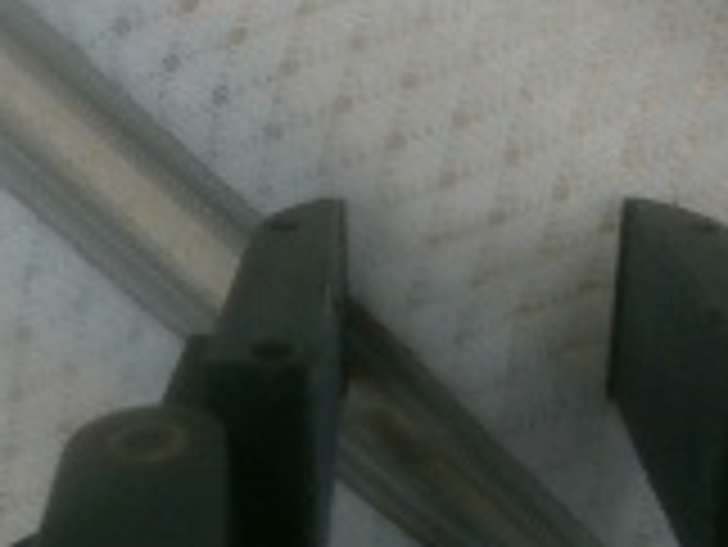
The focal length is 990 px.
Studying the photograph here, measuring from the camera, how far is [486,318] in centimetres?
11.5

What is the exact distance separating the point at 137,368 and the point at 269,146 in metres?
0.030

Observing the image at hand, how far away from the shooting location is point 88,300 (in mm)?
117

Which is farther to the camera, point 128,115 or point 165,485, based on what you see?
point 128,115

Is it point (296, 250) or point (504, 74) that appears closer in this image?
point (296, 250)

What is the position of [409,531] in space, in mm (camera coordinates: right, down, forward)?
(5, 30, 119)

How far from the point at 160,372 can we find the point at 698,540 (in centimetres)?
6.5

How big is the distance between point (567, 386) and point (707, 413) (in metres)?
0.041

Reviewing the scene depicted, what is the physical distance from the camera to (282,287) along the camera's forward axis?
0.262 feet

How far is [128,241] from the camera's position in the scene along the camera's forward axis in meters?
0.116

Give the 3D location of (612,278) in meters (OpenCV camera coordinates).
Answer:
(0.029, 0.000, 0.114)

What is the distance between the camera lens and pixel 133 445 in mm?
67

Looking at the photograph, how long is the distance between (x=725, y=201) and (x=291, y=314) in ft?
0.197

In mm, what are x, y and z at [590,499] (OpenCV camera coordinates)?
(26, 26, 115)

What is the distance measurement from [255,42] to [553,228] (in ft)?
0.132

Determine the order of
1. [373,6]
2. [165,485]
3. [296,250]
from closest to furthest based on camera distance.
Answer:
[165,485] → [296,250] → [373,6]

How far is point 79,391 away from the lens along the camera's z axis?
11.8 centimetres

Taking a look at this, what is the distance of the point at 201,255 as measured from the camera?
0.116m

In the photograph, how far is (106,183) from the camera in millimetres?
115

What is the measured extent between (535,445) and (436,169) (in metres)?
0.034

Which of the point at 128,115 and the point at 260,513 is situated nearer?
the point at 260,513

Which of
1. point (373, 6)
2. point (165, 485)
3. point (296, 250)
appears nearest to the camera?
point (165, 485)

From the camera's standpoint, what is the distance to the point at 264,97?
4.44 inches
